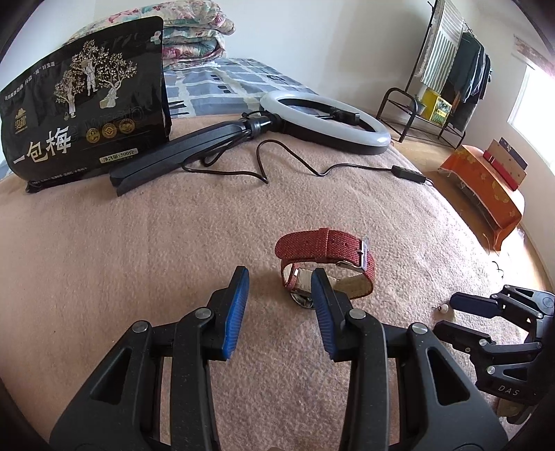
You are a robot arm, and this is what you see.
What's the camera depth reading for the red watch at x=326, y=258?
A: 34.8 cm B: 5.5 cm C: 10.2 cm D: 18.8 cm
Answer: C
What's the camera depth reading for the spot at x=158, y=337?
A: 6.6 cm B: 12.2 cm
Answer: A
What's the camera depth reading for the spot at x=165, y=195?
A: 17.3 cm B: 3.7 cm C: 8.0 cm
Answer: A
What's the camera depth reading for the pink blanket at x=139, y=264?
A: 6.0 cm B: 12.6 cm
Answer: B
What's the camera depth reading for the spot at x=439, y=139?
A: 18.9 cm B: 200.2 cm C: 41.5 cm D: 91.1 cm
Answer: B
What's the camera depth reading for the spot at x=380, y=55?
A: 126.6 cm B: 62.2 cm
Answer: A
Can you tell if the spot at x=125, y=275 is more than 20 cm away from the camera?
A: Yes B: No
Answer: B
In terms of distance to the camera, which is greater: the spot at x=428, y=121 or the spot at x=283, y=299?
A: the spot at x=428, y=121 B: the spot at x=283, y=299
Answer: A
